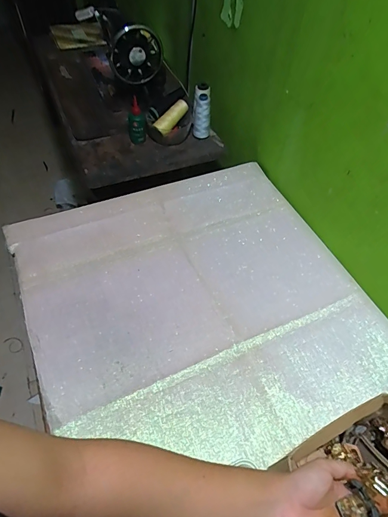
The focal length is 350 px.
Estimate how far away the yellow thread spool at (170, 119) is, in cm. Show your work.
Edges: (158, 131), (187, 103)
Actual span ≈ 10.6 cm
Span in pixels = √((187 − 158)² + (131 − 103)²) = 40 px
Depth = focal length × actual span ÷ span in pixels = 350 × 10.6 ÷ 40 = 92.8 cm
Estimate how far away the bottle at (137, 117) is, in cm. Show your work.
Edges: (135, 96), (137, 144)
Actual span ≈ 12.6 cm
Span in pixels = √((137 − 135)² + (144 − 96)²) = 48 px
Depth = focal length × actual span ÷ span in pixels = 350 × 12.6 ÷ 48 = 91.9 cm
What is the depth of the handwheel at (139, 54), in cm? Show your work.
Edges: (135, 24), (135, 85)
Actual span ≈ 15.8 cm
Span in pixels = 85 − 24 = 61 px
Depth = focal length × actual span ÷ span in pixels = 350 × 15.8 ÷ 61 = 90.7 cm
